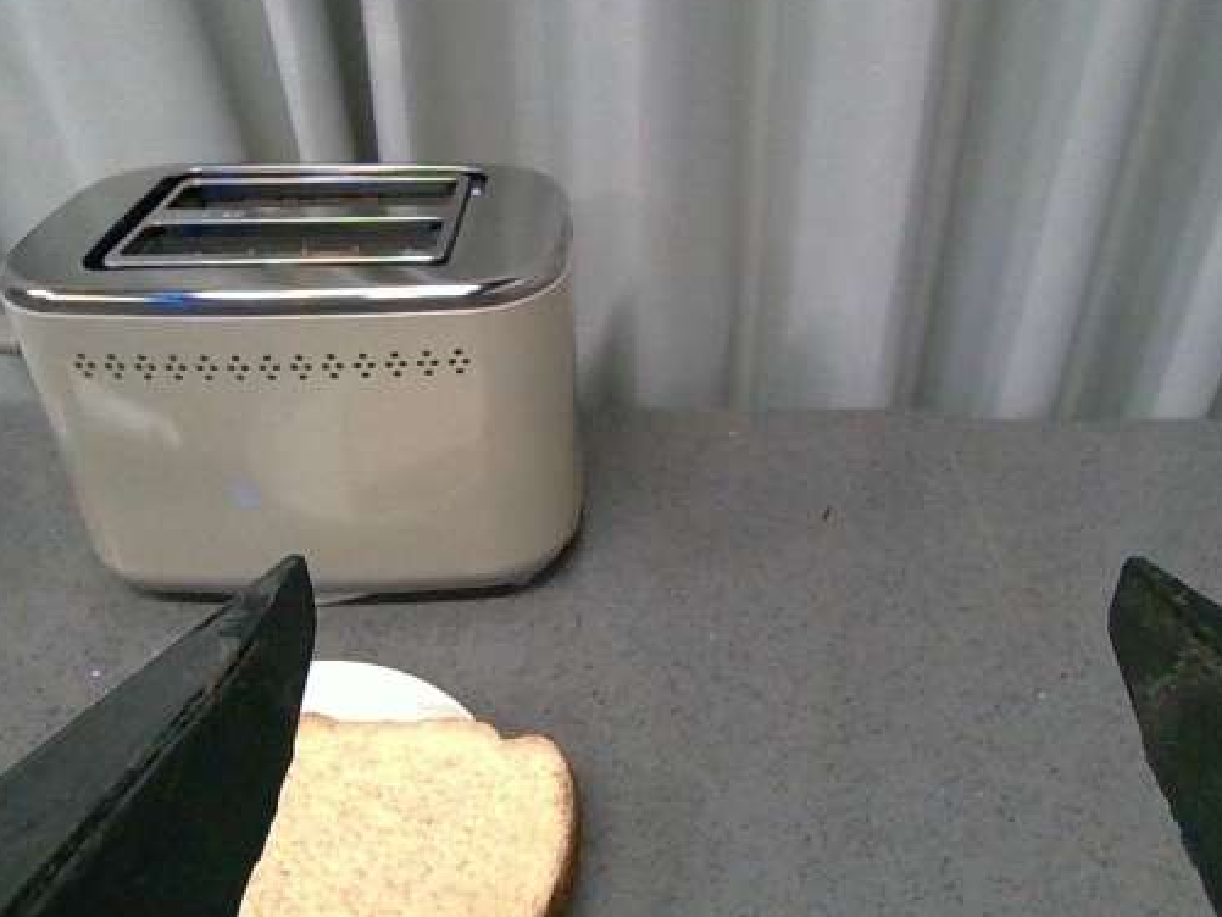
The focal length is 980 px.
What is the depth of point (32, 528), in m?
0.543
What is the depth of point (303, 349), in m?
0.405
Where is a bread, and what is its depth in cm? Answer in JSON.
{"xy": [435, 827], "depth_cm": 35.4}
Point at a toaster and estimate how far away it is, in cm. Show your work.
Position in the image: (289, 359)
Edge pixels: (40, 394), (573, 369)
Apparent size = √((573 − 40)² + (394 − 369)²) = 534 px
Physical size ≈ 23.6 cm
Depth = focal length × physical size ÷ apparent size = 980 × 23.6 ÷ 534 = 43.3 cm
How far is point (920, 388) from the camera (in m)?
0.671
